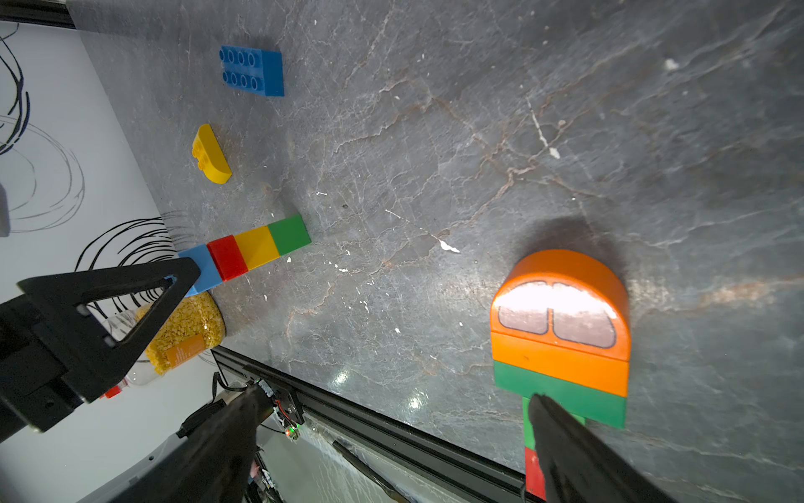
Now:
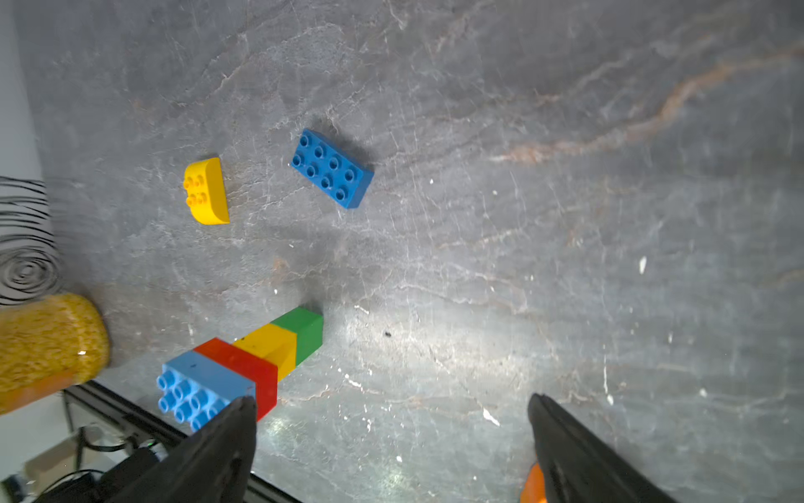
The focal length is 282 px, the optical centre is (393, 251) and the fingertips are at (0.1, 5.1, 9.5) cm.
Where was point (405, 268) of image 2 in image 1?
[331, 129]
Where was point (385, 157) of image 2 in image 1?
[281, 29]
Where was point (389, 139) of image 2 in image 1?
[277, 9]
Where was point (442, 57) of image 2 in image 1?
out of view
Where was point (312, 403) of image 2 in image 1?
[326, 304]
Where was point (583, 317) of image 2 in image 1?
[486, 64]
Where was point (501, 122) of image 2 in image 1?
out of view
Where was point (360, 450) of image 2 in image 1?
[369, 334]
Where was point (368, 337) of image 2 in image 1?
[335, 218]
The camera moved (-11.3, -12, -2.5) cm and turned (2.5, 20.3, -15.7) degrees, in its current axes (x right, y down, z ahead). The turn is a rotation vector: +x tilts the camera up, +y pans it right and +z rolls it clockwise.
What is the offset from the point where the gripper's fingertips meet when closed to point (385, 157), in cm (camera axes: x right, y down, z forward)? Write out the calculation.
Match in image 1: (281, 29)
Lens distortion: small
Without the rotation = (281, 29) rotated by (-2.5, -20.3, 15.7) degrees = (231, -30)
Parallax in y = -30 − 157 = -187 px
Pixels from centre = -30 − 251 = -281 px
Depth = (focal length × move down − pixels from centre × move ahead) / parallax = (282 × (-12) − (-281) × (-2.5)) / (-187) = (-3384 − 702.5) / (-187) = -4086.5 / (-187) = 21.9 cm
Right of the camera ≈ -0.7 cm
Down from the camera ≈ -6.8 cm
From the fingertips = (right, down, depth) − fingertips = (-0.7, -6.8, 21.9) − (0.1, 5.1, 9.5) = (-0.8, -11.9, 12.4) cm
Between the fingers? no
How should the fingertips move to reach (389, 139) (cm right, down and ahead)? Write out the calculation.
Match in image 1: (277, 9)
Lens distortion: small
Without the rotation = (277, 9) rotated by (-2.5, -20.3, 15.7) degrees = (233, -53)
Parallax in y = -53 − 139 = -192 px
Pixels from centre = -53 − 251 = -304 px
Depth = (focal length × move down − pixels from centre × move ahead) / parallax = (282 × (-12) − (-304) × (-2.5)) / (-192) = (-3384 − 760) / (-192) = -4144 / (-192) = 21.6 cm
Right of the camera ≈ -0.3 cm
Down from the camera ≈ -8.0 cm
From the fingertips = (right, down, depth) − fingertips = (-0.3, -8.0, 21.6) − (0.1, 5.1, 9.5) = (-0.4, -13.1, 12.1) cm
Between the fingers? no
